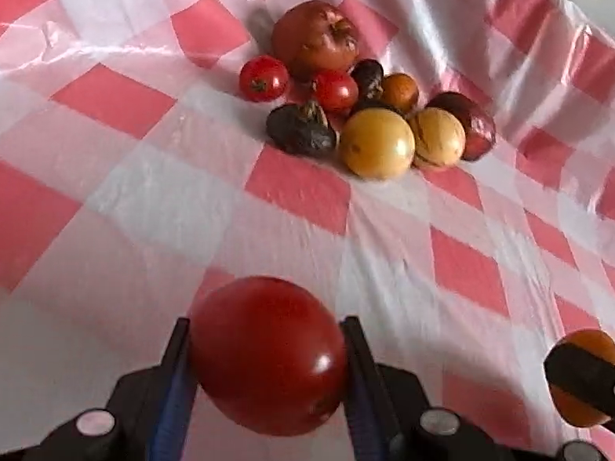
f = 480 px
> After mirroring the image left-to-right, which would appear higher, the red apple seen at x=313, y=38 or the large red tomato seen at x=265, y=343?
the red apple
> If the large red tomato seen at x=265, y=343 were moved to exactly where the red apple is, would it look smaller in the photo?
yes
> If an editor dragged the two together until they overlapped, respecting occlusion by depth, which of the red apple or the large red tomato seen at x=265, y=343 would stay fully visible?
the large red tomato
> If the photo is trimmed a little at a time from the bottom, which of the large red tomato seen at x=265, y=343 or the red apple gets cut off first?
the large red tomato
